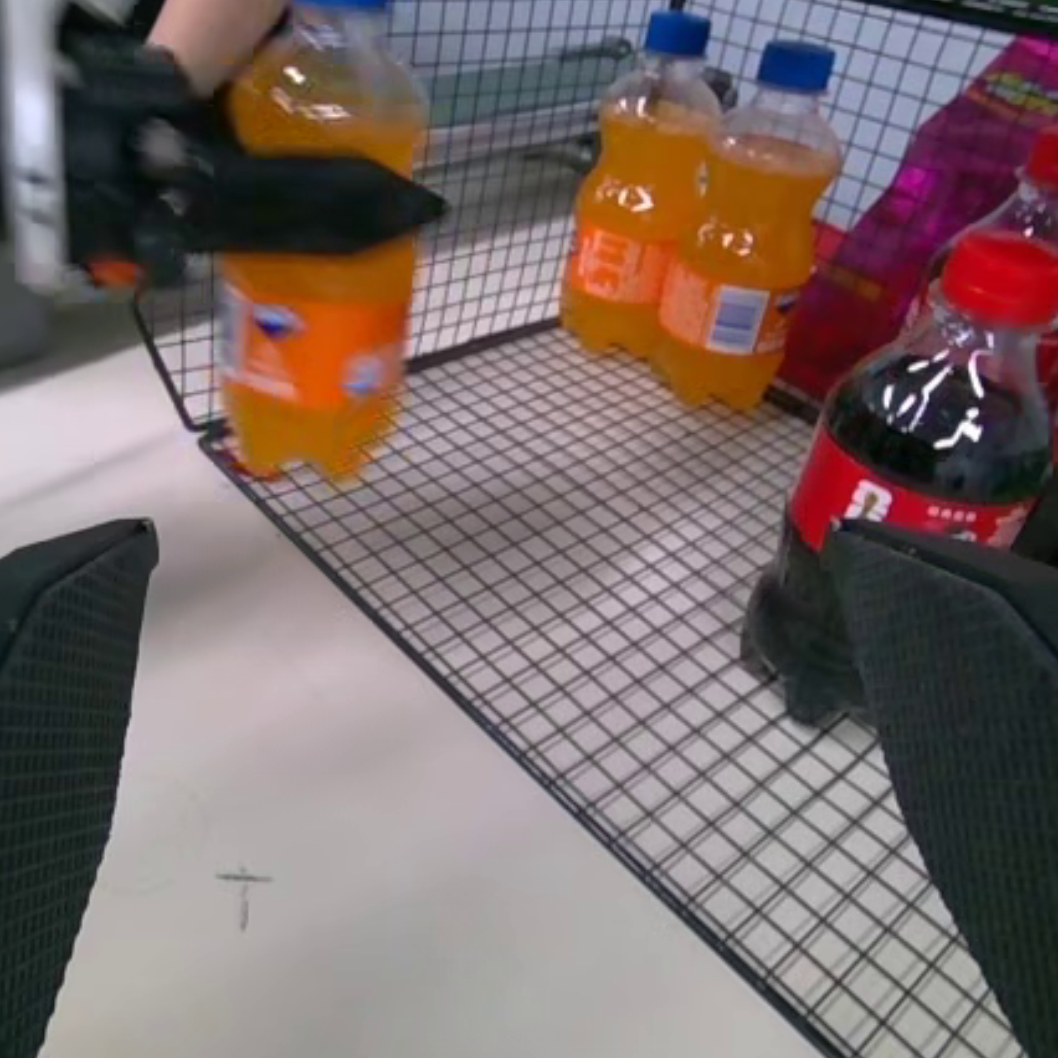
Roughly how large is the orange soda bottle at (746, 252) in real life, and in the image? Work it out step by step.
True size ≈ 15.5 cm
Edges: (697, 403), (815, 44)
Apparent size = sqrt((815 - 697)^2 + (403 - 44)^2) = 378 px
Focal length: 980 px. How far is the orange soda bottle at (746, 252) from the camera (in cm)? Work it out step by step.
Distance from the camera = focal length * true size / apparent size = 980 * 15.5 / 378 = 40.2 cm
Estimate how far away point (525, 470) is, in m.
0.41
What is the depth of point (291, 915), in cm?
24.9
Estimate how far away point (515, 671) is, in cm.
32.4
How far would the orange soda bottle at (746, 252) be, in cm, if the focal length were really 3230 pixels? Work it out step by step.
Distance from the camera = focal length * true size / apparent size = 3230 * 15.5 / 378 = 132.4 cm
